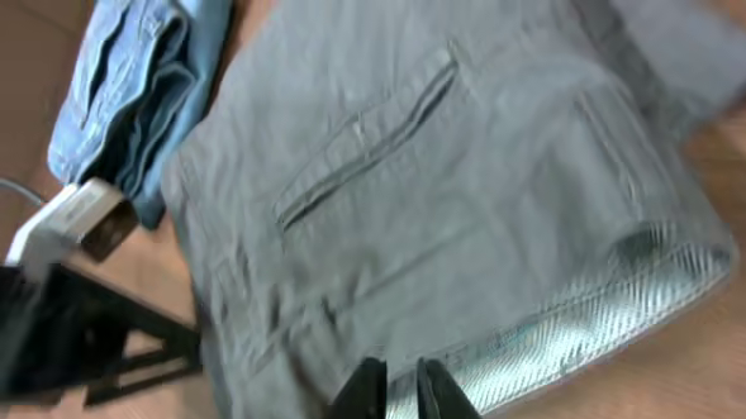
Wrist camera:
### What's the remaining forward stroke to the grey cloth at (437, 201)? Reply in plain English.
Close to 121 millimeters.

### does the tool need to go right to center on the grey cloth at (437, 201)
yes

